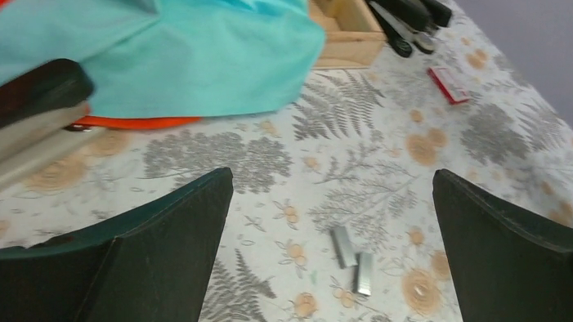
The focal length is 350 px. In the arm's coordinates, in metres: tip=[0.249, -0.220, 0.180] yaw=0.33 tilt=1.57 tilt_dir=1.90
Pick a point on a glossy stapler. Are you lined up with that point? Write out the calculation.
Glossy stapler: pixel (409, 15)
Spot straight below the gripper: (247, 287)
Gap right in the image ~ 0.161 m
Gap up in the image ~ 0.381 m
Image right, in the arm's axes = (cos(yaw), sin(yaw)) = (cos(0.33), sin(0.33)) = (0.946, 0.324)
Image up, in the arm's axes = (-sin(yaw), cos(yaw)) = (-0.324, 0.946)
Move = gap right * image right + gap up * image up = 0.161 * (0.946, 0.324) + 0.381 * (-0.324, 0.946) = (0.029, 0.413) m
New position = tip + move = (0.249, -0.220) + (0.029, 0.413) = (0.278, 0.193) m
Distance to move = sqrt(0.029**2 + 0.413**2) = 0.414 m
Lined up (within 0.02 m)? 0.414 >= 0.02, so no
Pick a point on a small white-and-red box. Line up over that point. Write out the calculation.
Small white-and-red box: pixel (453, 91)
Spot straight below the gripper: (247, 287)
Gap right in the image ~ 0.257 m
Gap up in the image ~ 0.307 m
Image right, in the arm's axes = (cos(yaw), sin(yaw)) = (cos(0.33), sin(0.33)) = (0.946, 0.324)
Image up, in the arm's axes = (-sin(yaw), cos(yaw)) = (-0.324, 0.946)
Move = gap right * image right + gap up * image up = 0.257 * (0.946, 0.324) + 0.307 * (-0.324, 0.946) = (0.144, 0.374) m
New position = tip + move = (0.249, -0.220) + (0.144, 0.374) = (0.393, 0.154) m
Distance to move = sqrt(0.144**2 + 0.374**2) = 0.401 m
Lined up before moving (within 0.02 m)? 0.401 >= 0.02, so no
